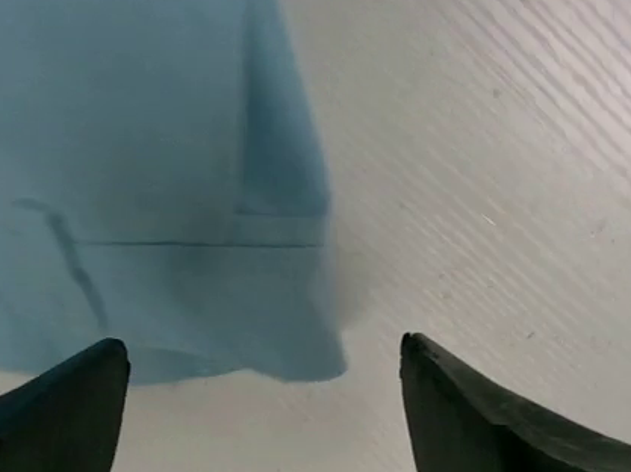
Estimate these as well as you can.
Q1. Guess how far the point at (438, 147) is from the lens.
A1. 0.201 metres

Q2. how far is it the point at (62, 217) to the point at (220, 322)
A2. 0.070 metres

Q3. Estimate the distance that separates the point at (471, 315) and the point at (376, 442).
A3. 0.061 metres

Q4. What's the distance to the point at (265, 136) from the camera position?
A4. 0.205 metres

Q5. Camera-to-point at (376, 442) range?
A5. 0.225 metres

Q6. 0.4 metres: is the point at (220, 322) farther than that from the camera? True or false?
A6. False

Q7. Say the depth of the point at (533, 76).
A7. 0.194 metres

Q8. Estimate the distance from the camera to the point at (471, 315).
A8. 0.211 metres

